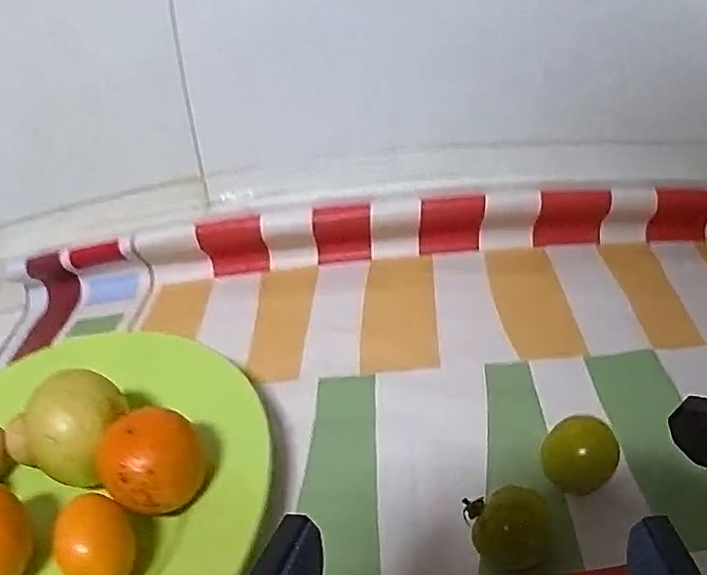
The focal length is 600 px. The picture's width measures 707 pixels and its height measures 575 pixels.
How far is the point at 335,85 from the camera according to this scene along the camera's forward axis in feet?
1.127

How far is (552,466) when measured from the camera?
200 mm

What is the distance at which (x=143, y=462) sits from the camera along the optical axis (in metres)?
0.199

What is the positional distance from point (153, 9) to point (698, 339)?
1.177 feet

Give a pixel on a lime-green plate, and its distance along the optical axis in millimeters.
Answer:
[209, 412], 252 millimeters

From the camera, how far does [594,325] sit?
0.288m

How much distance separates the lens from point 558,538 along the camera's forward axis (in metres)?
0.187

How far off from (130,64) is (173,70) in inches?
1.16

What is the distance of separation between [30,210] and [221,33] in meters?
0.188

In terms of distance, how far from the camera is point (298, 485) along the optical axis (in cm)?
22.8

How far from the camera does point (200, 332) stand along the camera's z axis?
334 millimetres

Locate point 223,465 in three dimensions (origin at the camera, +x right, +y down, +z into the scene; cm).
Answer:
(-5.3, 6.7, 22.4)

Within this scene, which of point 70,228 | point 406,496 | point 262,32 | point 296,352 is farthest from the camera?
point 70,228

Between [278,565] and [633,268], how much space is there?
0.990 ft

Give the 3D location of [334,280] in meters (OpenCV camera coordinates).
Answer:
(-0.012, -0.004, 0.361)

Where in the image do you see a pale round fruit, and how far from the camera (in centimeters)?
(72,426), 21.8 centimeters

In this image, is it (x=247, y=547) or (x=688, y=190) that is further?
(x=688, y=190)

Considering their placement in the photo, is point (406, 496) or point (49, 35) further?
point (49, 35)

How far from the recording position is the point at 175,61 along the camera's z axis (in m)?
0.338

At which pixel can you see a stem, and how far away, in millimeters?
(473, 509), 183 millimeters
